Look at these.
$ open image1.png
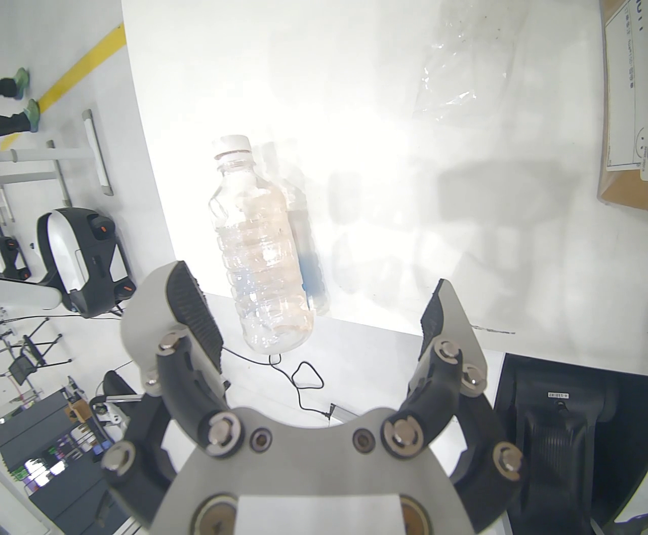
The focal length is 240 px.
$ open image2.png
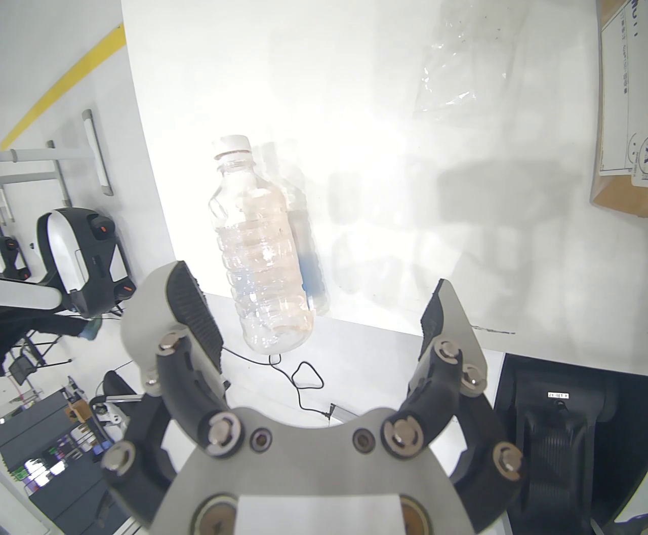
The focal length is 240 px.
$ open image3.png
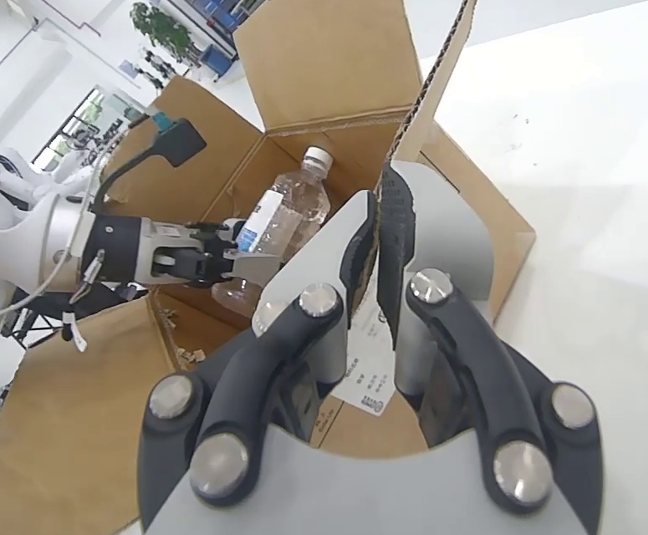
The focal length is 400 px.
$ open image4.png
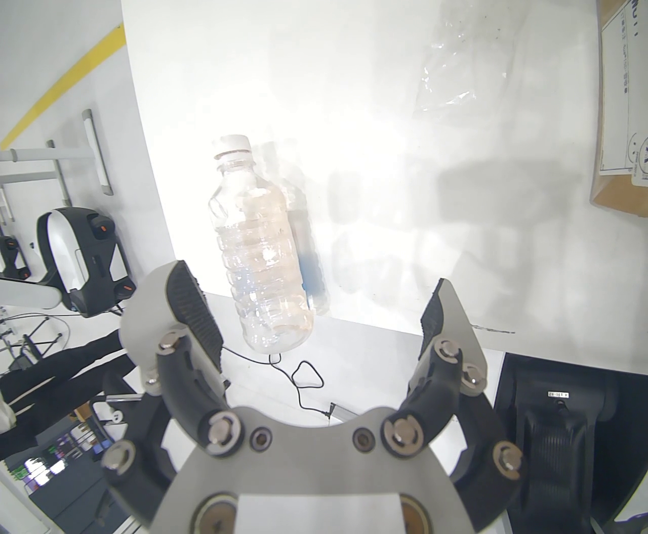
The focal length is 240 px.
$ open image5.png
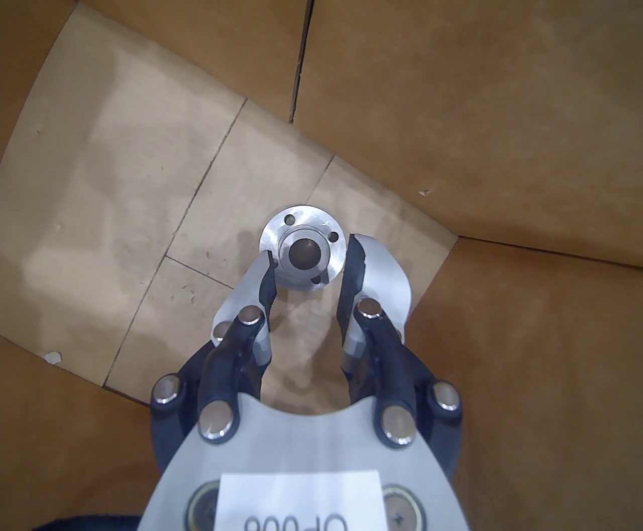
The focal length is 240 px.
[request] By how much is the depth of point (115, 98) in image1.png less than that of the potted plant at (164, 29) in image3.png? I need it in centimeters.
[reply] 506.3 centimeters
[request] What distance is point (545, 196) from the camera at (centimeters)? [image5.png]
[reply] Around 7.6 centimeters
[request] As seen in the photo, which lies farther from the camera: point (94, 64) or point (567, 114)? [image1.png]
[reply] Point (94, 64)
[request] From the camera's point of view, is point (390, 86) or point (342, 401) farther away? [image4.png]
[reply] Point (342, 401)
